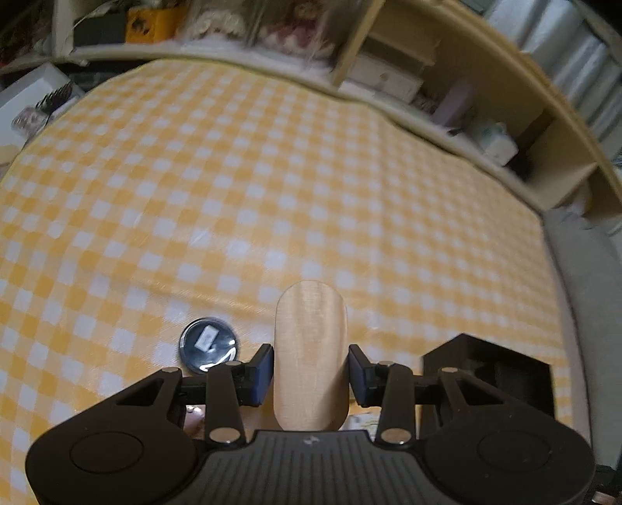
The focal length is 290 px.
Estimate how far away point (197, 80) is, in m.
0.370
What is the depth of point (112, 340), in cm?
19.5
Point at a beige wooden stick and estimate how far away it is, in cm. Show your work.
Location: (311, 321)
Endpoints: (275, 355), (346, 355)
Apparent size = 346 - 275 = 71 px
Physical size ~ 3.5 cm
Depth = focal length * physical size / apparent size = 290 * 3.5 / 71 = 14.3 cm
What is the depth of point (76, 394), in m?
0.161
